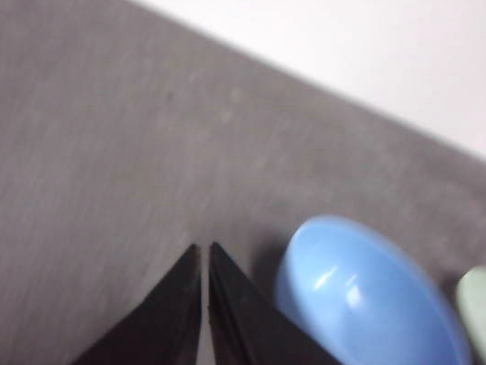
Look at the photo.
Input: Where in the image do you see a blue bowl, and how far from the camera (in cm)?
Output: [371, 298], 33.7 centimeters
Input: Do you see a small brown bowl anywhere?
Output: no
